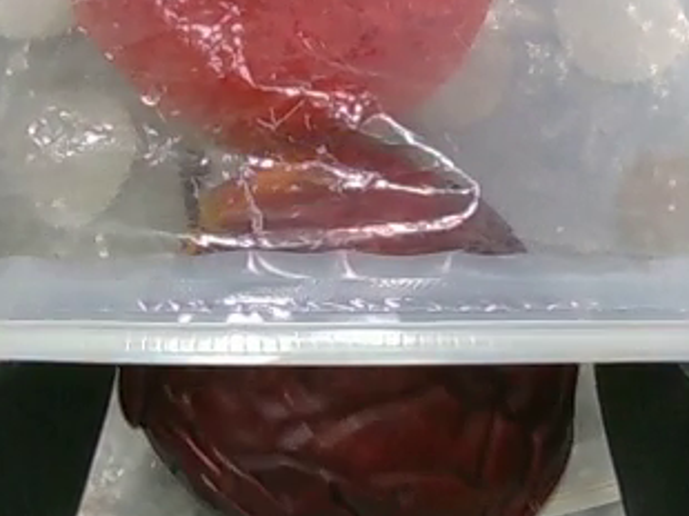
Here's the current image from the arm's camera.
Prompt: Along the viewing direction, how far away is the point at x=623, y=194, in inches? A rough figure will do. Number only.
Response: 7

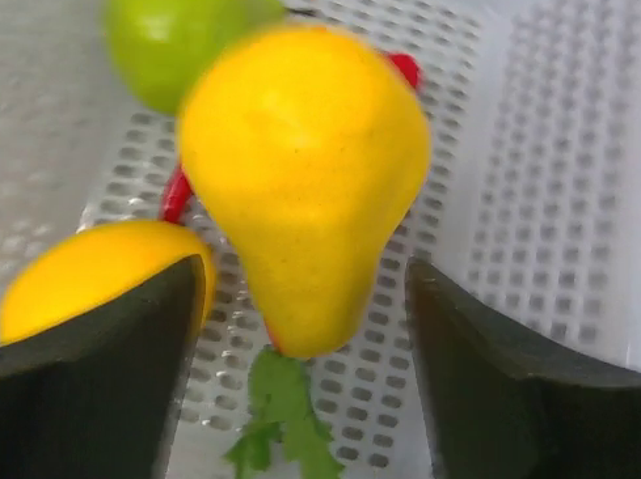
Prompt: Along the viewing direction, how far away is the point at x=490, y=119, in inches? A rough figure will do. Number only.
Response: 11

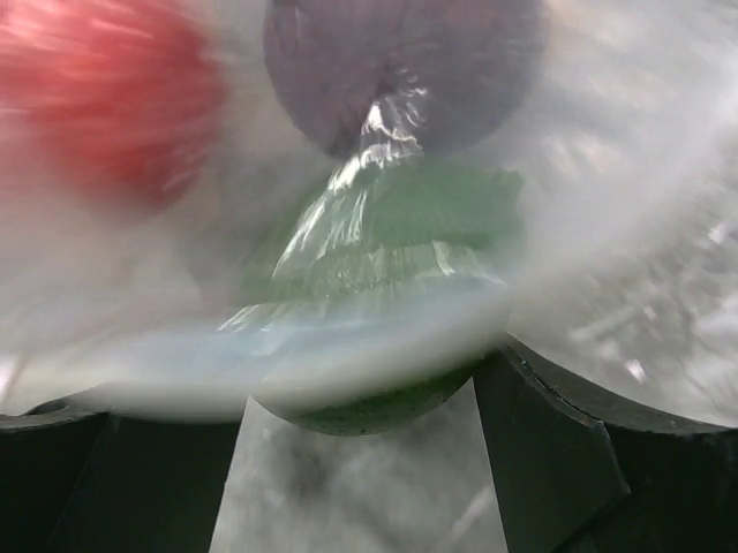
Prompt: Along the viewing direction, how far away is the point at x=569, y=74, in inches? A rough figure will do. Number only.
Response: 7

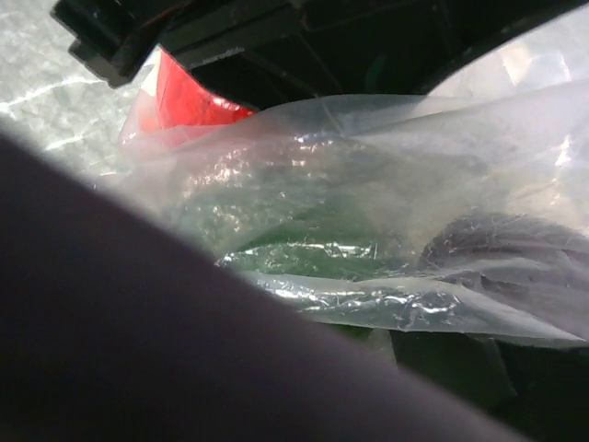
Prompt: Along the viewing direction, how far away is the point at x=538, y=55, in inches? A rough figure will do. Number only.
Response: 7

